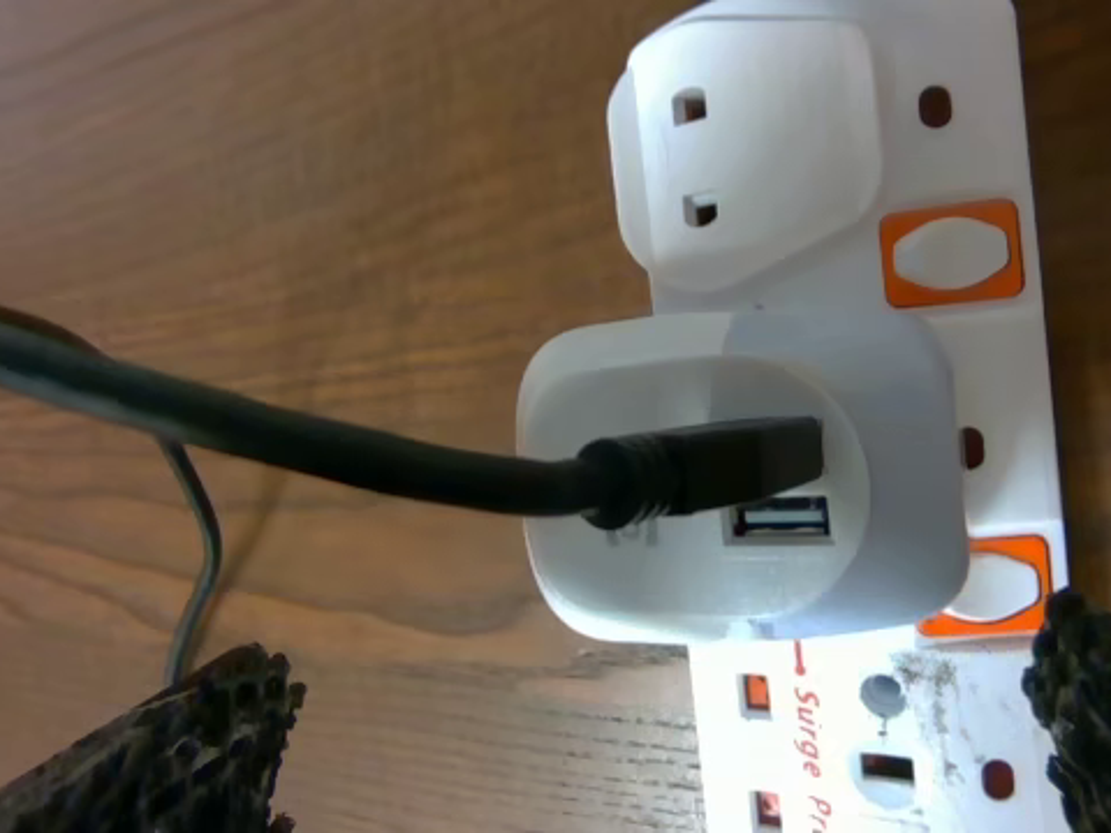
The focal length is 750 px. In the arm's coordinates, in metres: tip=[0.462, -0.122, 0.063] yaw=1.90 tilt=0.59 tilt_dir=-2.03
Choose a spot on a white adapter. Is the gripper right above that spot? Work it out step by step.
White adapter: pixel (834, 558)
Spot straight below the gripper: (670, 654)
Offset right in the image ≈ 0.024 m
Offset up in the image ≈ 0.017 m
Image right, in the arm's axes = (cos(yaw), sin(yaw)) = (cos(1.90), sin(1.90)) = (-0.323, 0.946)
Image up, in the arm's axes = (-sin(yaw), cos(yaw)) = (-0.946, -0.323)
Move = offset right * image right + offset up * image up = 0.024 * (-0.323, 0.946) + 0.017 * (-0.946, -0.323) = (-0.024, 0.017) m
Target = tip + move = (0.462, -0.122) + (-0.024, 0.017) = (0.438, -0.105) m
Length of the move = sqrt((-0.024)^2 + 0.017^2) = 0.029 m
Lined up (within 0.02 m)? 0.029 >= 0.02, so no
